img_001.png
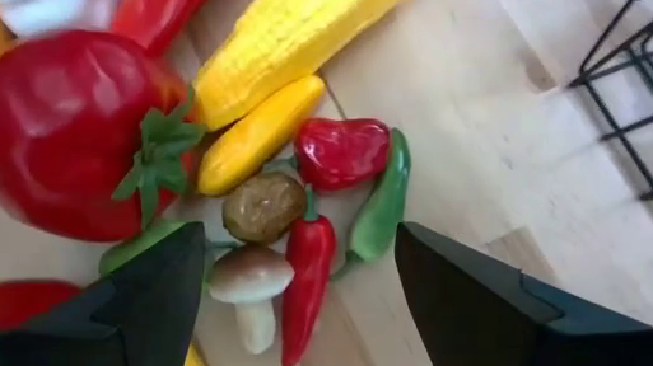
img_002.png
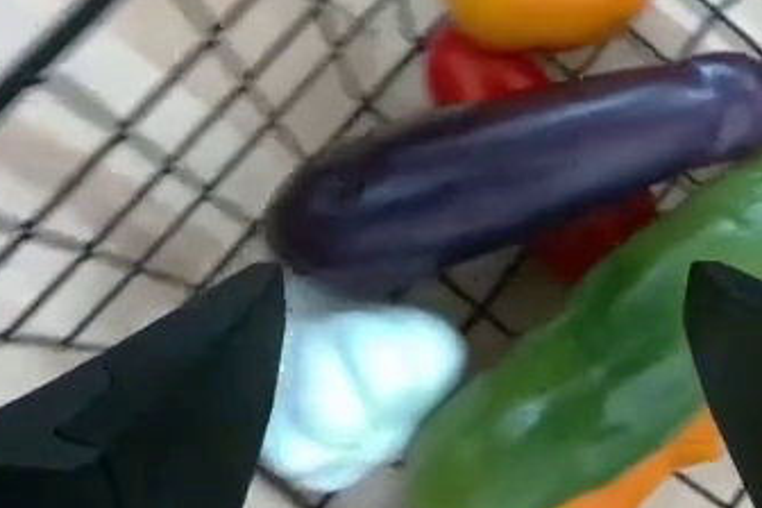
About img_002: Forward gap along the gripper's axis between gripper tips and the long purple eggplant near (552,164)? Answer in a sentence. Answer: Along the gripper's pointing direction, the long purple eggplant near (552,164) lies ahead of the fingertips by 9 centimetres.
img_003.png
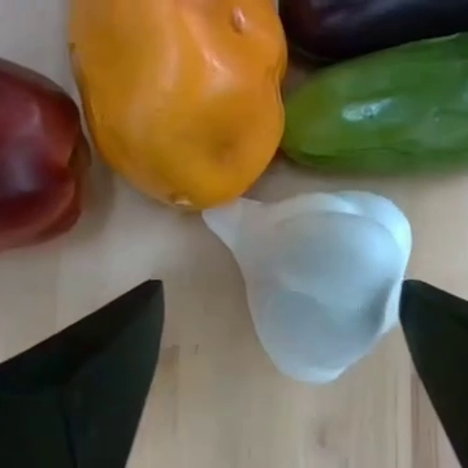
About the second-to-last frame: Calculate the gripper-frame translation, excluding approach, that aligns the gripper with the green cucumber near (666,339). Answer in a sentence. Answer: The end effector points straight at the green cucumber near (666,339) after shifting 5 centimetres to the right and 5 centimetres down.
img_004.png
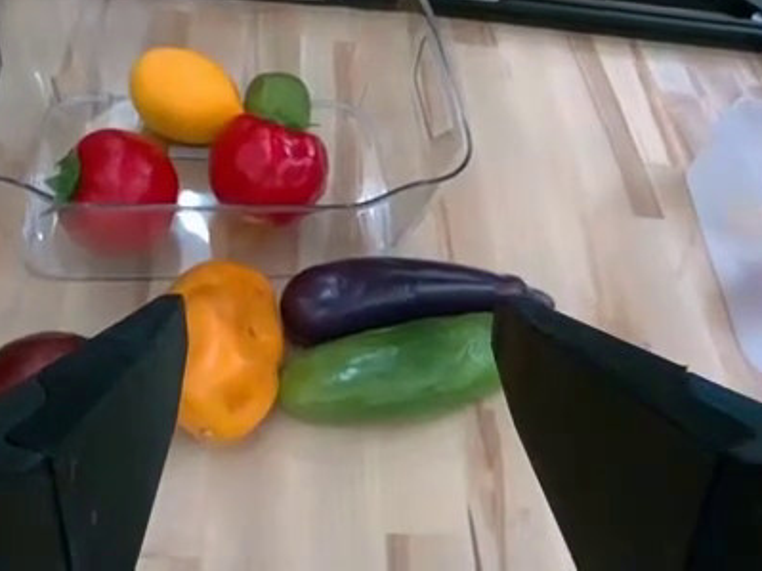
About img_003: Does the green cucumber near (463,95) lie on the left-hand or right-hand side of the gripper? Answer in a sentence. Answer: Relative to the end effector, the green cucumber near (463,95) falls on the right.
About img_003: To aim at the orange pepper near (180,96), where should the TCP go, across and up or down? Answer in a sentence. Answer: Aligning the claw with the orange pepper near (180,96) in the tool frame takes 3 centimetres to the left and 5 centimetres up.
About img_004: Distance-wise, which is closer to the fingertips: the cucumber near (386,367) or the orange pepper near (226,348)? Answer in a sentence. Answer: In the comparison of the cucumber near (386,367) and the orange pepper near (226,348), the gripper's nearest is the orange pepper.
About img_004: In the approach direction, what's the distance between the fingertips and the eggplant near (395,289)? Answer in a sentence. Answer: The forward offset of the eggplant near (395,289) from the gripper's fingertips along the gripper's pointing direction is 21 centimetres.
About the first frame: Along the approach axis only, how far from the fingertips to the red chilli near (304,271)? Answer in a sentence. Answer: The approach depth from the fingertips to the red chilli near (304,271) is about 3 centimetres.
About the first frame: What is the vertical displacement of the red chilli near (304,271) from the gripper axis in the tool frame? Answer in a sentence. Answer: For the arm to point straight at the red chilli near (304,271), its up/down shift in the gripper's own frame is 3 centimetres down.
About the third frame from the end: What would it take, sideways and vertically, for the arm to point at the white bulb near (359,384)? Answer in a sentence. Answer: Aiming the tool tip at the white bulb near (359,384) without moving forward requires 3 centimetres to the left and 6 centimetres down.
